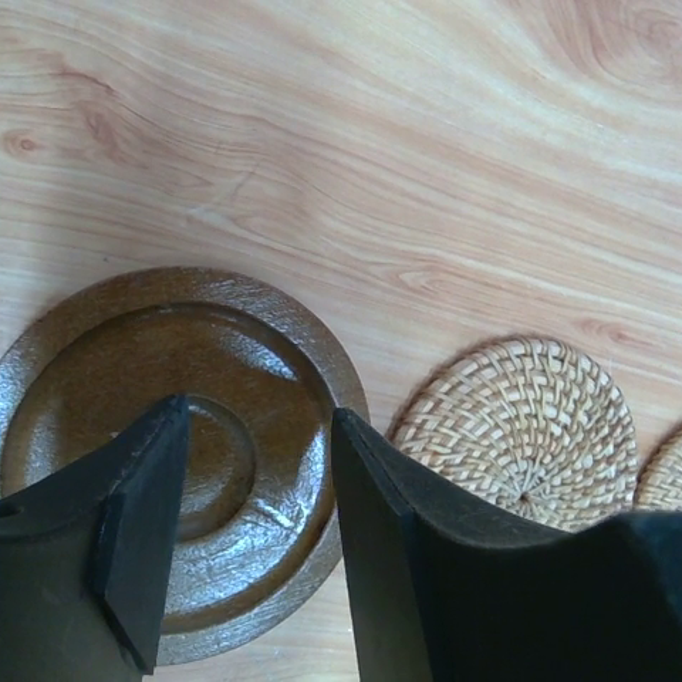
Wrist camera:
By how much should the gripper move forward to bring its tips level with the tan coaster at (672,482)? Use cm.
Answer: 1.6 cm
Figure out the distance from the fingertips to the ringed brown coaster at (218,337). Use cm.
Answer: 2.3 cm
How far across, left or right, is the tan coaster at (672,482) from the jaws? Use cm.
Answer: 15.7 cm to the right
